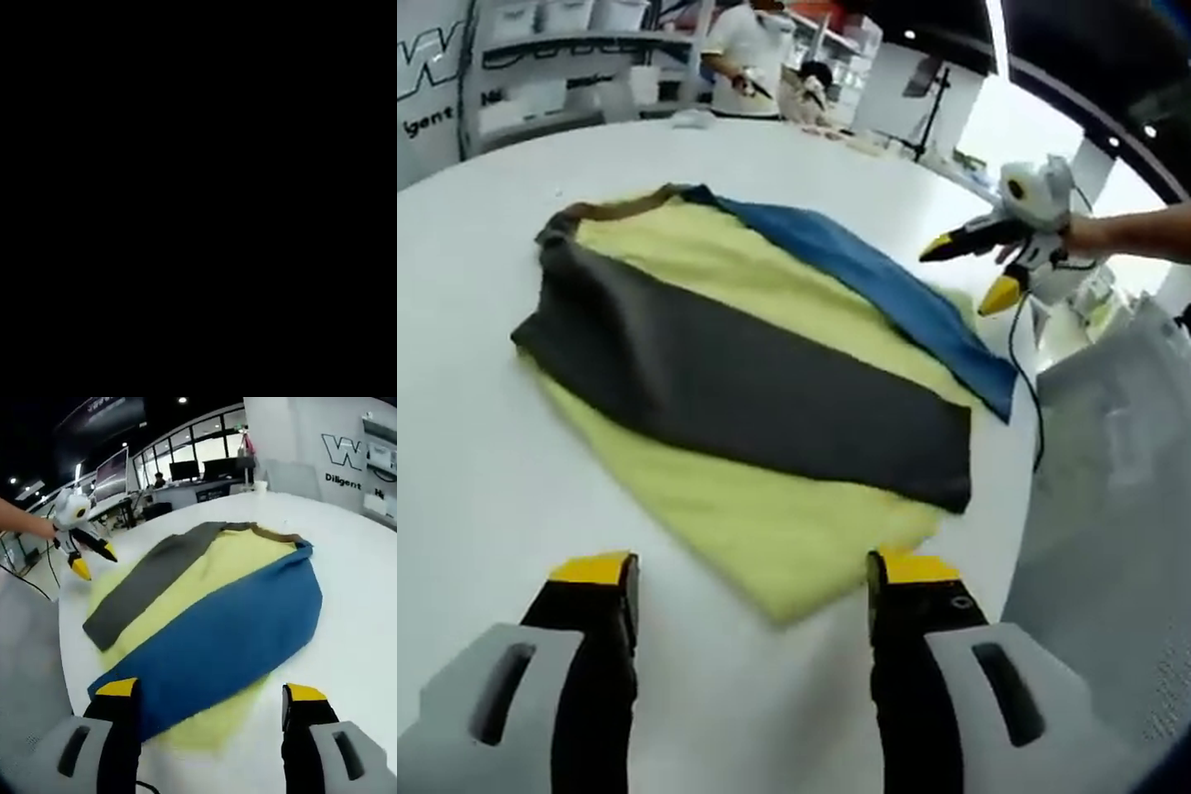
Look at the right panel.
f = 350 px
Say the depth of the grey panel located at (x=737, y=373).
[A] 0.335 m
[B] 0.201 m
-> [B]
So which is further, the blue panel located at (x=870, y=282) or the surface at (x=685, y=620)?
[A] the surface at (x=685, y=620)
[B] the blue panel located at (x=870, y=282)
-> [B]
From the camera, how far is the surface at (x=699, y=450)?
[A] 0.068 m
[B] 0.105 m
[C] 0.163 m
-> [C]
Work out how far the surface at (x=985, y=609) is from the camera's viewpoint.
[A] 0.151 m
[B] 0.078 m
-> [A]
the depth at the surface at (x=1040, y=495)?
[A] 0.373 m
[B] 0.219 m
[C] 0.076 m
[D] 0.129 m
-> [B]
Guess how far the surface at (x=955, y=600) is from the lens.
[A] 0.046 m
[B] 0.017 m
[C] 0.028 m
[D] 0.075 m
-> [D]
Depth difference? the surface at (x=938, y=250) vs. the surface at (x=491, y=535).
[A] 0.124 m
[B] 0.238 m
[C] 0.458 m
[D] 0.881 m
-> [B]
